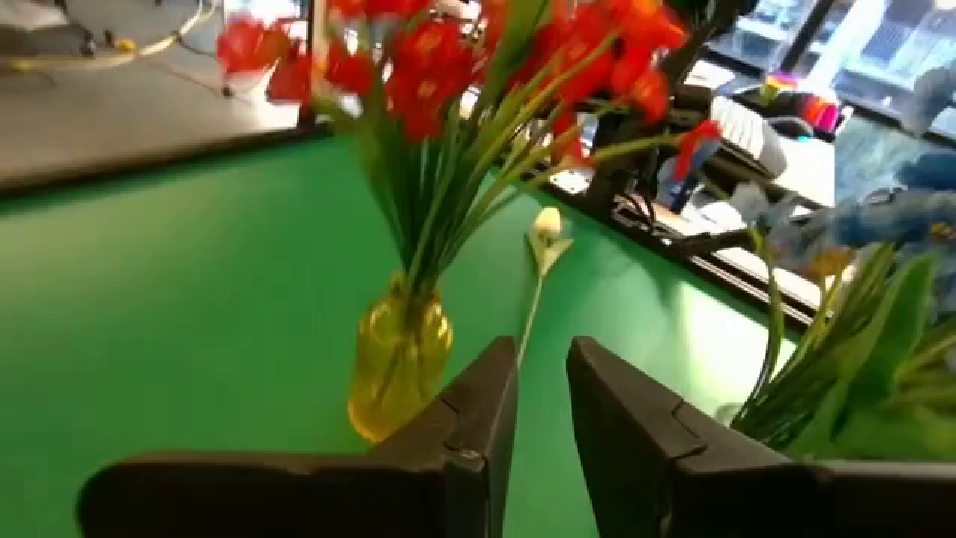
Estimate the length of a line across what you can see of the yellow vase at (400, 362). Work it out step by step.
Physical size ≈ 6.1 cm
Edge pixels: (356, 349), (442, 374)
Size in the image = √((442 - 356)² + (374 - 349)²) = 90 px
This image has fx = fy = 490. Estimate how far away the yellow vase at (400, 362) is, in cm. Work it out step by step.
Distance from the camera = focal length × physical size / size in the image = 490 × 6.1 / 90 = 33.2 cm
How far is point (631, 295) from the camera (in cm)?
61.2
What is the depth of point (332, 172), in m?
0.645
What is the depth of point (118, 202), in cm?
48.3
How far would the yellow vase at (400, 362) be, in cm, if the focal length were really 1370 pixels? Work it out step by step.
Distance from the camera = focal length × physical size / size in the image = 1370 × 6.1 / 90 = 92.9 cm
